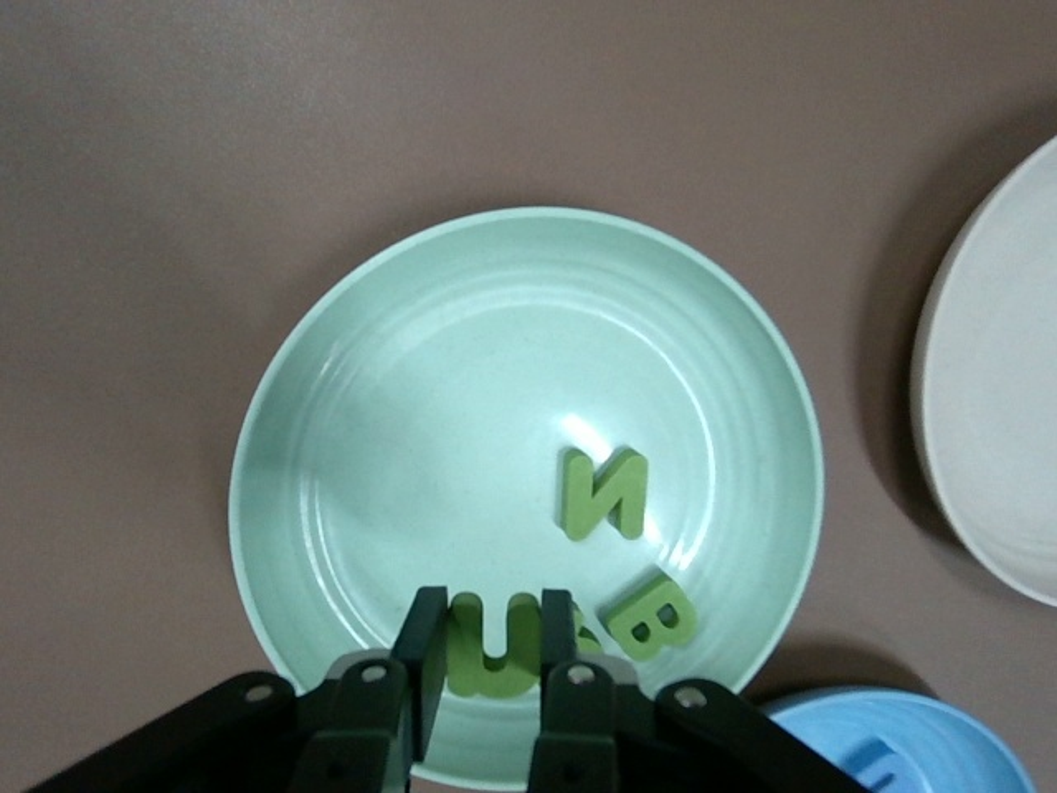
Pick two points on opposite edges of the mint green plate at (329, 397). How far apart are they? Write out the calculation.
Real span ≈ 19.1 cm
Opposite edges: (239, 447), (822, 453)
Span in pixels = sqrt((822 - 239)^2 + (453 - 447)^2) = 583 px
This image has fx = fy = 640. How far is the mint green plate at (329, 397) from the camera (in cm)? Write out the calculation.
Depth = focal length * real span / span in pixels = 640 * 19.1 / 583 = 21.0 cm
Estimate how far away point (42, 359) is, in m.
0.20
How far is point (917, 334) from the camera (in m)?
0.24
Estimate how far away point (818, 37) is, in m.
0.23
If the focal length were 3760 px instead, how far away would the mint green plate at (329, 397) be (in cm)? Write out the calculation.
Depth = focal length * real span / span in pixels = 3760 * 19.1 / 583 = 123.2 cm
